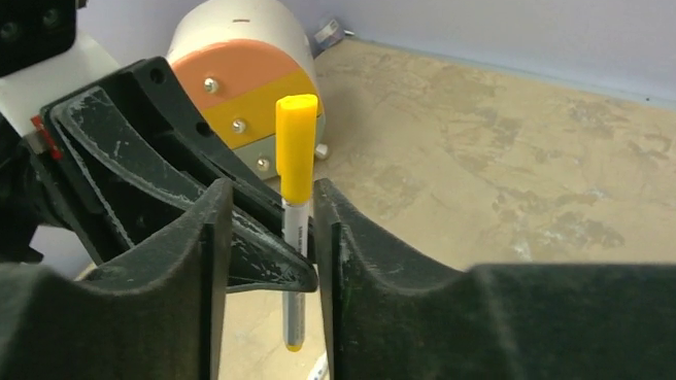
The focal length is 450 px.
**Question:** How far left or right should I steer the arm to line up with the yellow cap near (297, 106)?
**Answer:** right 8 mm

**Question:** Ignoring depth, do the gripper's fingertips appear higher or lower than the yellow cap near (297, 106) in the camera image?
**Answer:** lower

